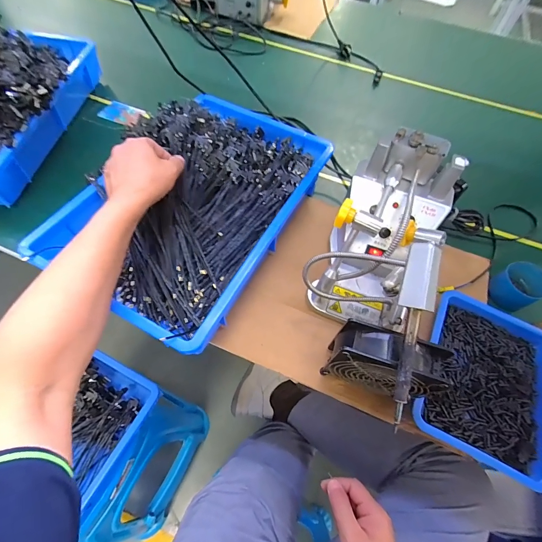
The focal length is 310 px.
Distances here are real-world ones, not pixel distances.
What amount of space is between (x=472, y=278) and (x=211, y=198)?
0.472 m

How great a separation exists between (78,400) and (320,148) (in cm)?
64.7

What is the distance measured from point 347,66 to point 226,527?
1.064 metres

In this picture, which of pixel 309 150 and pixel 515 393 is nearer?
pixel 515 393

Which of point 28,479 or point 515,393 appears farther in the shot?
point 515,393

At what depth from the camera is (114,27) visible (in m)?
1.113

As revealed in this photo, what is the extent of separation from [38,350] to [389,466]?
0.613m

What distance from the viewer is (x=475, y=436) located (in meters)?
0.375

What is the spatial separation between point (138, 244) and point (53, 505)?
13.00 inches

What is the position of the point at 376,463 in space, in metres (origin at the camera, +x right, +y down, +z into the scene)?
(0.208, 0.378, 0.592)

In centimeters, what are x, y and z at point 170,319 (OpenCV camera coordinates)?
(-14.3, 6.9, 43.4)

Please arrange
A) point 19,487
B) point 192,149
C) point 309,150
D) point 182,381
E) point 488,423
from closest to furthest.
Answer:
1. point 19,487
2. point 488,423
3. point 192,149
4. point 309,150
5. point 182,381

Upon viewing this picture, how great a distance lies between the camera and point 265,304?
1.545ft

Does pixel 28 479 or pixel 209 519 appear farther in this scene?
pixel 209 519

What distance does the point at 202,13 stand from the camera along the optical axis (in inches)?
37.20

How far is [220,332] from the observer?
0.452 meters

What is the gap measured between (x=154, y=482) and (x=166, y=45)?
1.380 m

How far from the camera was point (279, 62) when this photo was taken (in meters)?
0.828

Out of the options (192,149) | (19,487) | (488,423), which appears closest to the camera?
(19,487)

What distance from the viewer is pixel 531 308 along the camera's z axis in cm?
67.0

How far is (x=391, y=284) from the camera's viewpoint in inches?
12.82

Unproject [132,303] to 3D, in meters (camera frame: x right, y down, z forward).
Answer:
(-0.204, 0.048, 0.449)

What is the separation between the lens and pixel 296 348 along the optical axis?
0.440 m
